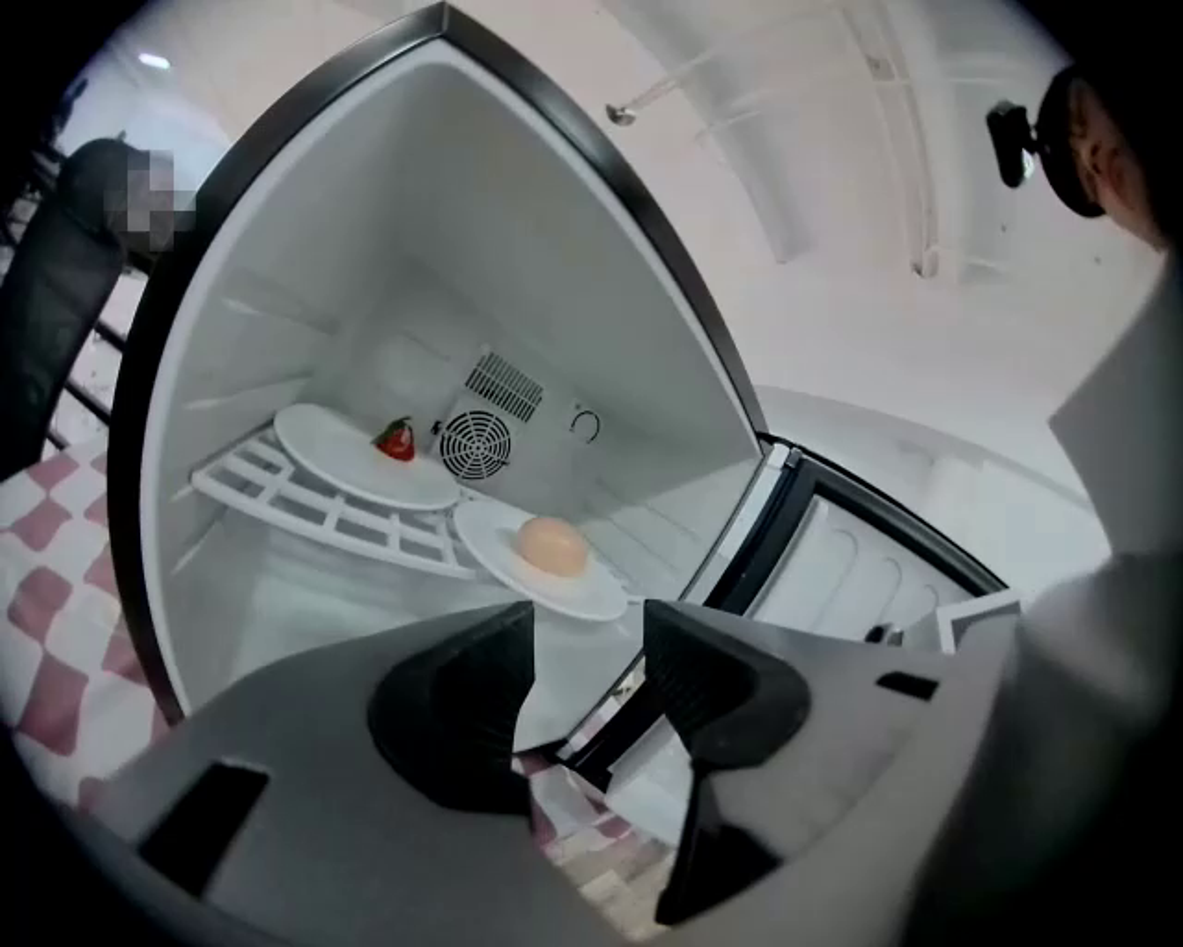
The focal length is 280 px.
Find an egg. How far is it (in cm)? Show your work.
Location: (548, 544)
Edge pixels: (518, 531), (586, 559)
Size in the image = √((586 − 518)² + (559 − 531)²) = 74 px
Real size ≈ 5.6 cm
Depth = focal length × real size ÷ size in the image = 280 × 5.6 ÷ 74 = 21.2 cm
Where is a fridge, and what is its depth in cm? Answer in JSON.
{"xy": [426, 241], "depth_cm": 16.2}
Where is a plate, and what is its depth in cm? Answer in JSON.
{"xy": [392, 478], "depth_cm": 18.3}
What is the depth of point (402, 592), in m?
0.304
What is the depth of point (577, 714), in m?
0.272
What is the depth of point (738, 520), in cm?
25.9
